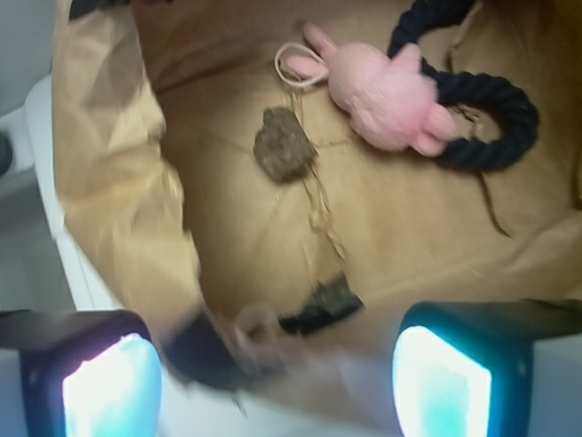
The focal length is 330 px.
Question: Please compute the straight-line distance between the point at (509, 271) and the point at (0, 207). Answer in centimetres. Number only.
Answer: 35.6

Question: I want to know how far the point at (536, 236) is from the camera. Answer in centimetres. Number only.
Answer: 19.8

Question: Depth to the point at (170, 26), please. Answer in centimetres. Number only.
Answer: 16.4

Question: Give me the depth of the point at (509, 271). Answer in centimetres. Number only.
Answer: 19.8

